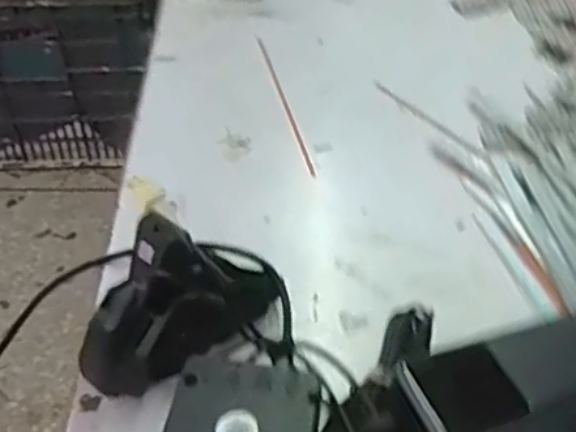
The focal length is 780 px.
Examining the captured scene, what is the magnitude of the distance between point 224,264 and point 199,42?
31.0cm

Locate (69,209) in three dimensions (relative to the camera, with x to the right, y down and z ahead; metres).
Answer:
(-0.452, -0.013, 1.652)

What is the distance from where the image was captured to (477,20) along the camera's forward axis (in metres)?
0.75

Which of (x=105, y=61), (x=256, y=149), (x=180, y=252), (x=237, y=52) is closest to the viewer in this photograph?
(x=180, y=252)

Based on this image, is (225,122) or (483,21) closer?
(225,122)

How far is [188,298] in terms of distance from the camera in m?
0.46

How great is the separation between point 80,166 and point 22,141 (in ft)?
0.41

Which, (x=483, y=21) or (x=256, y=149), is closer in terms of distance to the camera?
(x=256, y=149)

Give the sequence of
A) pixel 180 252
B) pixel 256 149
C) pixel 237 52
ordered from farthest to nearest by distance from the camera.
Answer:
pixel 237 52 → pixel 256 149 → pixel 180 252

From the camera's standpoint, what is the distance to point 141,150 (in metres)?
0.60

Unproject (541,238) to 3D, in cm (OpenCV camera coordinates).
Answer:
(17.6, 1.5, 52.6)

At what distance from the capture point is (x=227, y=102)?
64.3 cm

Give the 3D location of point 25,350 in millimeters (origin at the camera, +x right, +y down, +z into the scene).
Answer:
(-459, 236, 1393)

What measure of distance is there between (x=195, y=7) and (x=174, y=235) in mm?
397

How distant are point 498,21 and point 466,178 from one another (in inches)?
9.49

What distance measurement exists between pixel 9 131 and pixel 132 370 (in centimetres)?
134.3

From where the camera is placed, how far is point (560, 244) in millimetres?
520

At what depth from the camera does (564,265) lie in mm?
505

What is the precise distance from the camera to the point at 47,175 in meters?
1.70

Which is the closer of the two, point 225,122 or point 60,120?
point 225,122

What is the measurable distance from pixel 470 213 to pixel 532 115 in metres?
0.14

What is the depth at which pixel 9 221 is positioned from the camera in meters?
1.64

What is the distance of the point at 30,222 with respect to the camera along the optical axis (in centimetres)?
164.2
